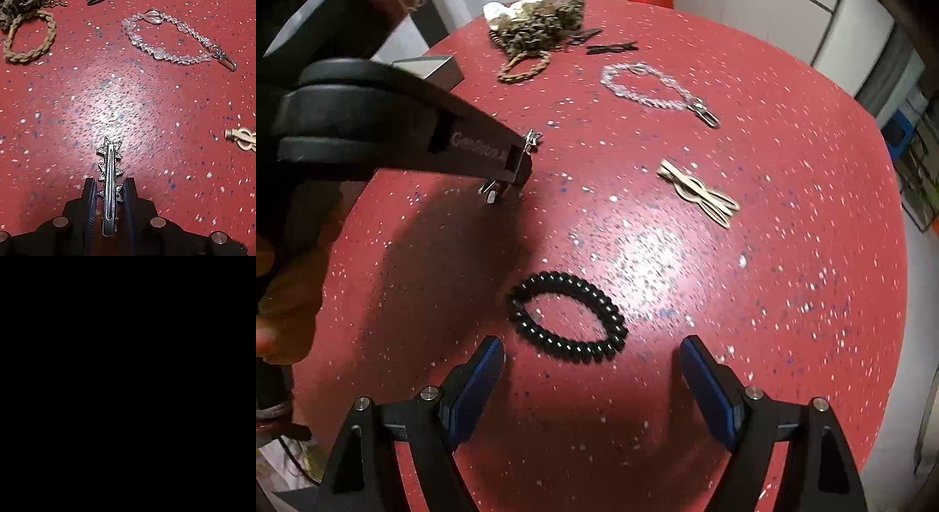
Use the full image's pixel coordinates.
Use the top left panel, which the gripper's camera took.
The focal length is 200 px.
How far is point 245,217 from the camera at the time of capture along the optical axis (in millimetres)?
137

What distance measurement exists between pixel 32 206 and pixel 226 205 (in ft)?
0.477

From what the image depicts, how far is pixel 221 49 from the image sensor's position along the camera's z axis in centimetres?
17.3

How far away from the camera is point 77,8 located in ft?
0.530

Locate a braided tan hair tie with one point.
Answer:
(30, 38)

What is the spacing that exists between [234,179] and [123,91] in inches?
4.45

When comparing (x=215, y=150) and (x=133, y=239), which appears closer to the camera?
(x=133, y=239)

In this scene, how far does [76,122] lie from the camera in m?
0.136

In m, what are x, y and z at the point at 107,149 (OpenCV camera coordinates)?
(-0.014, 0.014, 0.132)

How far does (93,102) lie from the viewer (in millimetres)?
141

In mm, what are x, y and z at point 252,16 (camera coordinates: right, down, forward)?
(175, -153, 203)

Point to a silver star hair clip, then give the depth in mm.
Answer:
(109, 170), 126 mm

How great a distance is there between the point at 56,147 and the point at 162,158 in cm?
7.4

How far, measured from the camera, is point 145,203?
9.0cm

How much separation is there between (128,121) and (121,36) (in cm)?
7.6

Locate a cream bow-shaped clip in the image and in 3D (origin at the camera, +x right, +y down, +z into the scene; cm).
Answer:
(248,139), at (10.4, 0.9, 14.9)

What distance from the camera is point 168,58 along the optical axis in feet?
0.509

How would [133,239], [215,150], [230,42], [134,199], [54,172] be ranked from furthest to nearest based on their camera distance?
[230,42] → [215,150] → [54,172] → [134,199] → [133,239]

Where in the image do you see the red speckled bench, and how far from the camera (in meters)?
(75, 92), 0.141 meters

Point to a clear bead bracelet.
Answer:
(172, 41)

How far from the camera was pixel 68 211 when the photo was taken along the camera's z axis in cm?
8.1

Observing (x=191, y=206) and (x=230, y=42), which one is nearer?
(x=191, y=206)
